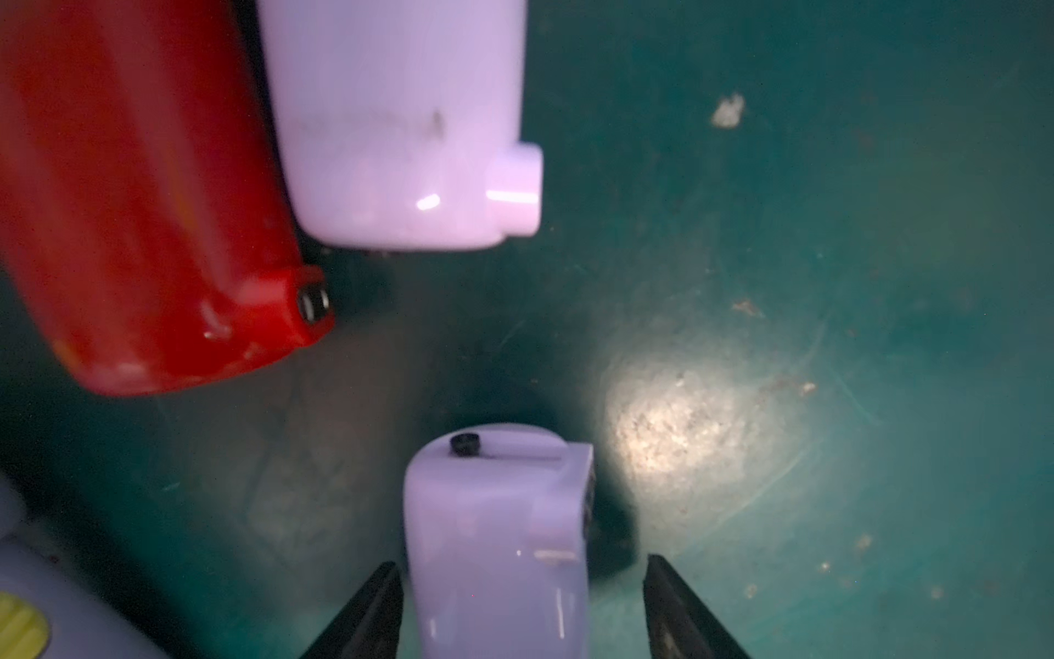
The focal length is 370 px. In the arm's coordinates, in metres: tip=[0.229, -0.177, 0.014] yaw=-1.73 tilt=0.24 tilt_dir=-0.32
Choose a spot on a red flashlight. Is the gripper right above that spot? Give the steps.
Red flashlight: at (143, 200)
Going straight down, the gripper lands at: (521, 539)
Offset right in the picture ≈ -0.051 m
Offset up in the picture ≈ 0.078 m
Picture right, in the arm's axes = (cos(yaw), sin(yaw)) = (cos(-1.73), sin(-1.73)) = (-0.159, -0.987)
Picture up, in the arm's axes = (-sin(yaw), cos(yaw)) = (0.987, -0.159)
Move = offset right * picture right + offset up * picture up = -0.051 * (-0.159, -0.987) + 0.078 * (0.987, -0.159) = (0.085, 0.038) m
New position = tip + move = (0.229, -0.177) + (0.085, 0.038) = (0.314, -0.139) m
Length of the move = sqrt(0.085^2 + 0.038^2) = 0.093 m
Lined up (within 0.02 m)? 0.093 >= 0.02, so no
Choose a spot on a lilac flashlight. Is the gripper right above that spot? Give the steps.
Lilac flashlight: at (497, 541)
Going straight down, the gripper lands at: (521, 539)
Offset right in the picture ≈ -0.005 m
Offset up in the picture ≈ 0.021 m
Picture right, in the arm's axes = (cos(yaw), sin(yaw)) = (cos(-1.73), sin(-1.73)) = (-0.159, -0.987)
Picture up, in the arm's axes = (-sin(yaw), cos(yaw)) = (0.987, -0.159)
Move = offset right * picture right + offset up * picture up = -0.005 * (-0.159, -0.987) + 0.021 * (0.987, -0.159) = (0.022, 0.002) m
New position = tip + move = (0.229, -0.177) + (0.022, 0.002) = (0.251, -0.175) m
Length of the move = sqrt(0.022^2 + 0.002^2) = 0.022 m
Lined up (within 0.02 m)? 0.022 >= 0.02, so no
